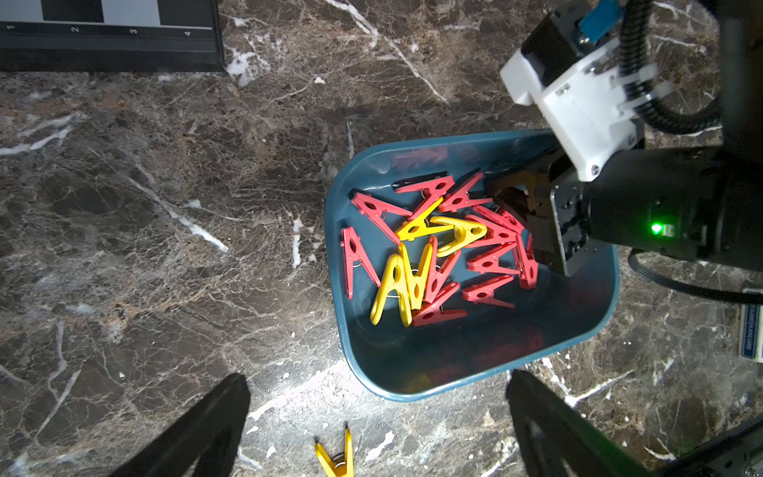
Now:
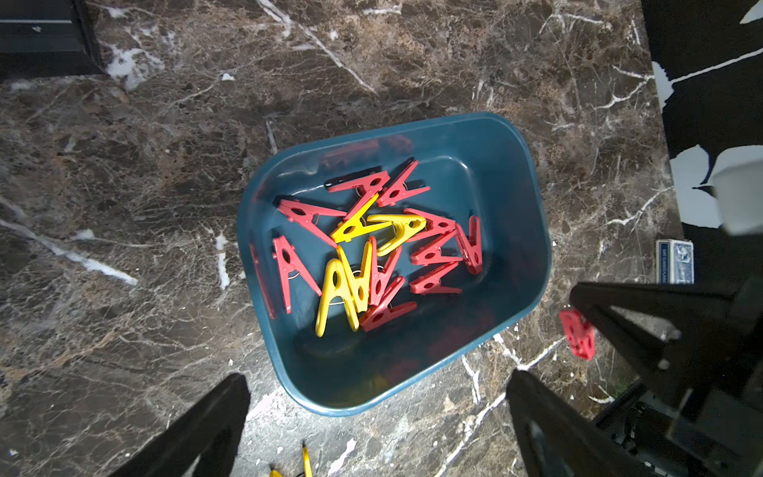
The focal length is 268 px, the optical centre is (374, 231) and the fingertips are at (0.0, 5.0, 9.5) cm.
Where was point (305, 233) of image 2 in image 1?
[372, 226]
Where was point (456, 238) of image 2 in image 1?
[514, 250]
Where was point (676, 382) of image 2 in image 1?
out of view
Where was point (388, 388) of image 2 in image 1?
[431, 387]
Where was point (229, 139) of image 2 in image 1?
[315, 135]
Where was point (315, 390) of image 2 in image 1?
[370, 372]
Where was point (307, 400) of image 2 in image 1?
[365, 378]
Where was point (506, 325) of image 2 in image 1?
[556, 350]
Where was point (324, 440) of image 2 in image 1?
[365, 426]
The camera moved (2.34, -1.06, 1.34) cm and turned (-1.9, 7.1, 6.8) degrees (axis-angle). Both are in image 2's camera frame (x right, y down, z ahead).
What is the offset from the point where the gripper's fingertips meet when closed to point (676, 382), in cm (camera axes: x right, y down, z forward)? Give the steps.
Match in image 1: out of view, so can't triangulate
Depth ≈ 15.4 cm
Right of the camera ≈ 17.4 cm
Down from the camera ≈ 8.2 cm
Offset = (right, down, depth) - fingertips = (17.4, 8.2, 15.4) - (0.0, 5.0, 9.5) = (17.4, 3.2, 5.9) cm
Between the fingers? no
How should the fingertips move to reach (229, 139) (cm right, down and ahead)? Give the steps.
Match in image 1: (315, 135)
Lens distortion: small
With the camera's turn undone = (315, 135) rotated by (1.9, -7.1, -6.8) degrees = (266, 131)
Disparity in x = 266 - 229 = 37 px
Pixels from centre = 266 - 374 = -108 px
Depth = (focal length * move right - pixels from centre * move ahead) / disparity = (268 * 2.34 - (-108) * 1.34) / 37 = (627.12 - (-144.72)) / 37 = 771.84 / 37 = 20.9 cm
Right of the camera ≈ -11.3 cm
Down from the camera ≈ -6.7 cm
Offset = (right, down, depth) - fingertips = (-11.3, -6.7, 20.9) - (0.0, 5.0, 9.5) = (-11.3, -11.7, 11.4) cm
Between the fingers? no
